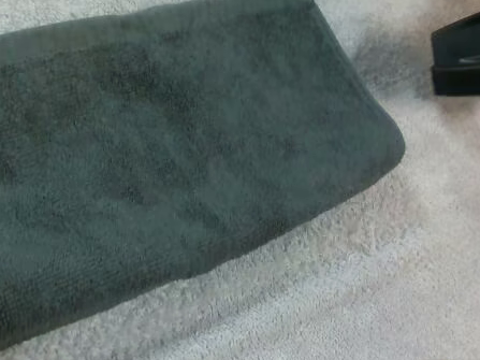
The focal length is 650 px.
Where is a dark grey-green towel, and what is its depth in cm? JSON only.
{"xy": [63, 169], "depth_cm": 30.4}
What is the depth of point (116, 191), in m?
0.316
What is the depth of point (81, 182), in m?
0.306
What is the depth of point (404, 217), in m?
0.433
